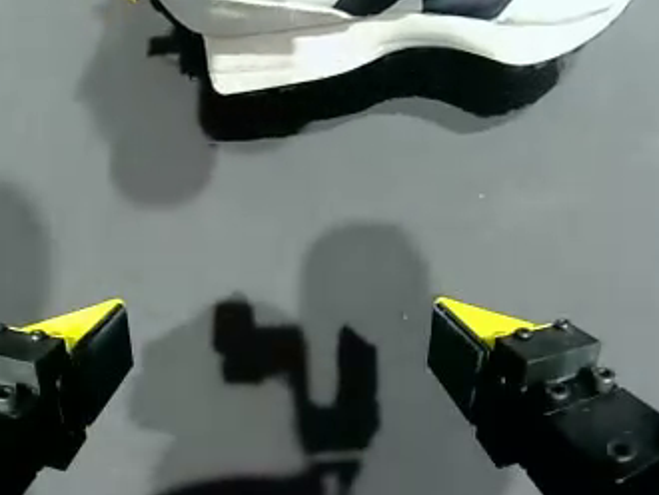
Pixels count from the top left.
[request] does the camera sit more than 40cm from pixel x=560, y=12
Answer yes or no.
[reply] no
[request] does the camera sit more than 40cm from pixel x=140, y=428
Answer yes or no.
[reply] no
[request] does the camera sit more than 30cm from pixel x=424, y=12
Answer yes or no.
[reply] no
[request] does the camera sit more than 12cm from pixel x=406, y=406
Answer yes or no.
[reply] yes
